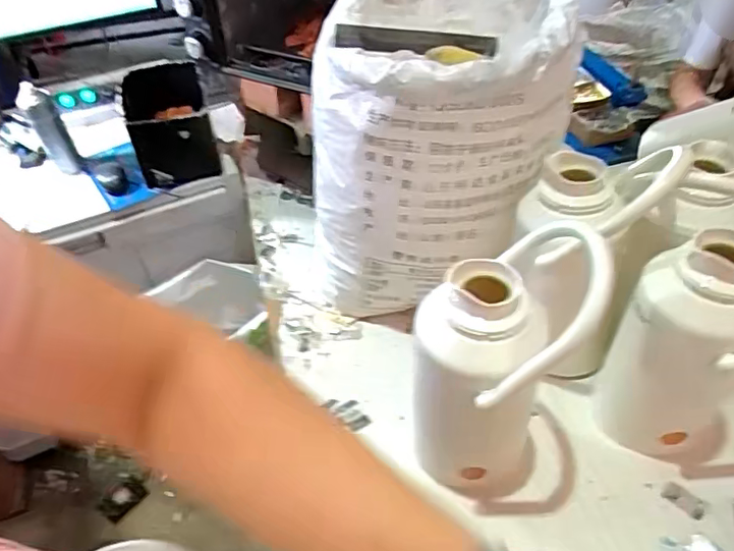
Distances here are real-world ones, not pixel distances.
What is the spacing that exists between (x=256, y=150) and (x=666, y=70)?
1.214 meters

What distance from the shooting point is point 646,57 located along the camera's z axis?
65.21 inches

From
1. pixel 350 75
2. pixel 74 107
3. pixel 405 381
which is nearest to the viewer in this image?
pixel 350 75

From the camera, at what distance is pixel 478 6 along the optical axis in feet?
2.926

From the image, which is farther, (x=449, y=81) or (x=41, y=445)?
(x=41, y=445)

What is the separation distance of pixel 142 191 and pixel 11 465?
3.245 ft

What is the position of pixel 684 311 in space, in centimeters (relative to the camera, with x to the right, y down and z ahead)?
(37.8, 4.2, 67.3)

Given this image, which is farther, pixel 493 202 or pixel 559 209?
pixel 493 202

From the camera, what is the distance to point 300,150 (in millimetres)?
1365

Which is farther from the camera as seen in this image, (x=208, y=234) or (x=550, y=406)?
(x=208, y=234)

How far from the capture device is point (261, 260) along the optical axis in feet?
4.056

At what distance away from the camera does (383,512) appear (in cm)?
31.7

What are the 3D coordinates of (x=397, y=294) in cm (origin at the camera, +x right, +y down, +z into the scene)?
(5.4, 3.3, 99.7)

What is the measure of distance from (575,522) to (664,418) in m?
0.214

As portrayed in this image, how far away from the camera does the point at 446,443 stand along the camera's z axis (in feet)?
2.799

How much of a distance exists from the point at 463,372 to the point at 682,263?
300mm

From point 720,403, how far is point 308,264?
2.559ft

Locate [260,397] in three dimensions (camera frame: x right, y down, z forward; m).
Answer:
(-0.058, 0.066, 0.313)

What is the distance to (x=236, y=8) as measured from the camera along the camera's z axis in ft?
4.252

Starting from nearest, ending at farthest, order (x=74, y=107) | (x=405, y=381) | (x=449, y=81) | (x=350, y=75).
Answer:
(x=449, y=81)
(x=350, y=75)
(x=405, y=381)
(x=74, y=107)

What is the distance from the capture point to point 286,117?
50.16 inches

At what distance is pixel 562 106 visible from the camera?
803 millimetres

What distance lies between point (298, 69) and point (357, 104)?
48.7cm
